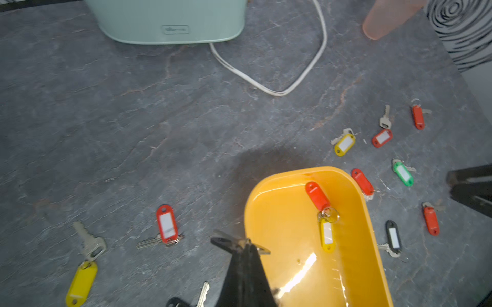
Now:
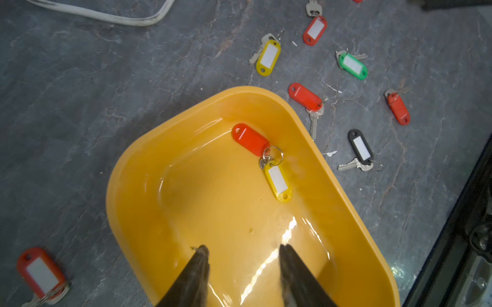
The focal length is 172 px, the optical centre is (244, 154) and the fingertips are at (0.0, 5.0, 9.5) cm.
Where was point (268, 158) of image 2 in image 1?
[325, 215]
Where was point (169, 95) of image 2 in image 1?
[274, 144]
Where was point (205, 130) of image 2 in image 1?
[291, 178]
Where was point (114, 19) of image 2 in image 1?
[258, 85]
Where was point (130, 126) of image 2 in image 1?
[245, 154]
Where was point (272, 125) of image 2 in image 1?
[337, 193]
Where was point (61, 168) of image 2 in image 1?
[199, 163]
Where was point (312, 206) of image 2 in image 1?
[347, 264]
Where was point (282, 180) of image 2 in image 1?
[330, 235]
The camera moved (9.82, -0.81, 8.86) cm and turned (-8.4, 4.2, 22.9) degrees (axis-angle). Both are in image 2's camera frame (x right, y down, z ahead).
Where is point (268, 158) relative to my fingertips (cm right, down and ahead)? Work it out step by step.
Same point in image 1: (325, 215)
Lens distortion: small
Without the rotation = (325, 215) rotated by (8.4, -4.2, -22.9) degrees = (320, 156)
Shift in x = 320 - 268 = 52 px
Pixels from centre = 320 - 244 = 76 px
Depth = (focal length * move right - pixels from centre * move ahead) / shift = (172 * 9.82 - 76 * 8.86) / 52 = (1689.04 - 673.36) / 52 = 1015.68 / 52 = 19.5 cm
Right of the camera = (x - centre x) * depth / focal length = (268 - 244) * 19.5 / 172 = 2.7 cm
Down from the camera = (y - centre y) * depth / focal length = (158 - 154) * 19.5 / 172 = 0.5 cm
Offset = (right, down, depth) - fingertips = (2.7, 0.5, 19.5) - (0.0, 5.0, 9.5) = (2.7, -4.5, 10.0) cm
Would the fingertips close on that exact spot? no
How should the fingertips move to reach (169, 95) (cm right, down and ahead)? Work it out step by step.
Same point in image 1: (274, 144)
Lens distortion: small
Without the rotation = (274, 144) rotated by (8.4, -4.2, -22.9) degrees = (251, 111)
Shift in x = 251 - 169 = 82 px
Pixels from centre = 251 - 244 = 7 px
Depth = (focal length * move right - pixels from centre * move ahead) / shift = (172 * 9.82 - 7 * 8.86) / 82 = (1689.04 - 62.02) / 82 = 1627.02 / 82 = 19.8 cm
Right of the camera ~ -8.6 cm
Down from the camera ~ -6.4 cm
Offset = (right, down, depth) - fingertips = (-8.6, -6.4, 19.8) - (0.0, 5.0, 9.5) = (-8.6, -11.4, 10.3) cm
Would the fingertips close on that exact spot? no
